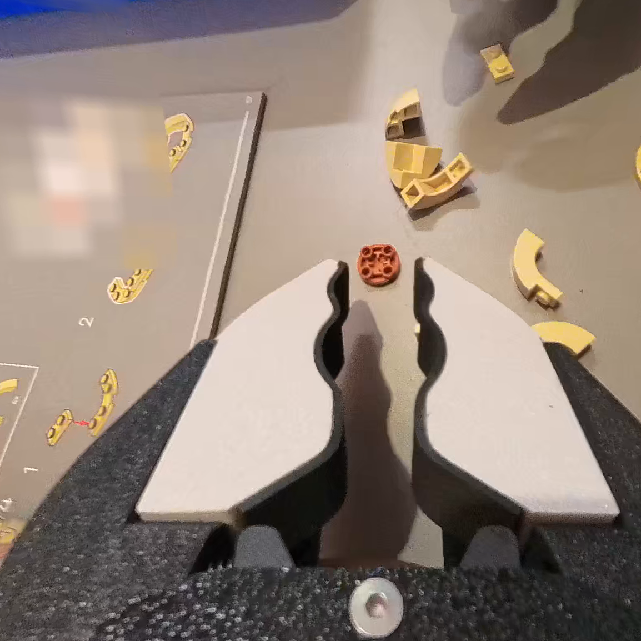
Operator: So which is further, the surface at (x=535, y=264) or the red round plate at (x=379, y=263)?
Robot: I think the red round plate at (x=379, y=263).
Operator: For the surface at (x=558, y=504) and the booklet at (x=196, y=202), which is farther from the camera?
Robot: That's the booklet at (x=196, y=202).
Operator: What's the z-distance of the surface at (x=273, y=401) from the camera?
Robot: The camera is 8.2 cm from the surface at (x=273, y=401).
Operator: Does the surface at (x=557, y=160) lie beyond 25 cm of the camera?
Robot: no
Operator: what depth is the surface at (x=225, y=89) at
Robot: Looks like 21.1 cm.
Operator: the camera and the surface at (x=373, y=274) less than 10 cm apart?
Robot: no
